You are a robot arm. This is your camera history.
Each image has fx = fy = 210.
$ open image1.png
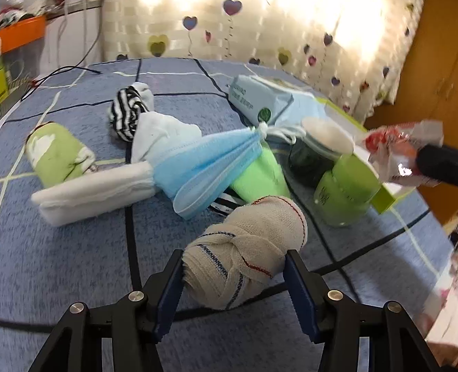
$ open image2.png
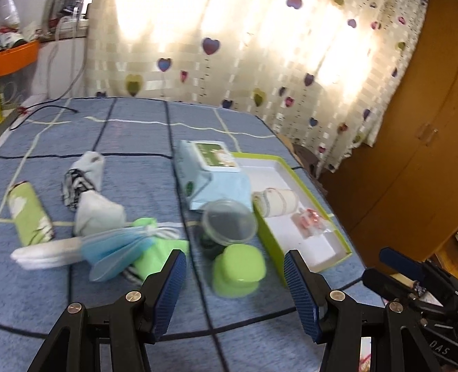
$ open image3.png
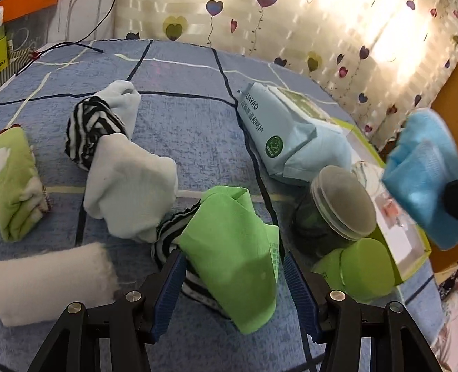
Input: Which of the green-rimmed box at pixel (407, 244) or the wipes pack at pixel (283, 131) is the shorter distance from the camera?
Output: the wipes pack
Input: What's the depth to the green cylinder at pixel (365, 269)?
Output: 0.115 meters
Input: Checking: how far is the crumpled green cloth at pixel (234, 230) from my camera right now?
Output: 0.121 meters
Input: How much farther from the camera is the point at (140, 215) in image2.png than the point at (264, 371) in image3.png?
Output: 0.186 meters
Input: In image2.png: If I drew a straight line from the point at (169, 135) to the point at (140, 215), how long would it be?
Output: 0.245 meters
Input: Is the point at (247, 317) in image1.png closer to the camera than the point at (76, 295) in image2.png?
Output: yes
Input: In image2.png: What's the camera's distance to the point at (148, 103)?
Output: 0.571 meters
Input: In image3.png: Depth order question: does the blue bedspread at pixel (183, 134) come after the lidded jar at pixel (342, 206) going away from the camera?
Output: yes
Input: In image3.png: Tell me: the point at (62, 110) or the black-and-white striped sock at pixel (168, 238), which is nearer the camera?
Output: the black-and-white striped sock at pixel (168, 238)
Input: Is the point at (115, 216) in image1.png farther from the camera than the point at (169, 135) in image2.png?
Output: no
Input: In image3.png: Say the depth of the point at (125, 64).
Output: 0.301 meters
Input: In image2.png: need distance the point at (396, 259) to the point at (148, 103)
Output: 0.668 meters
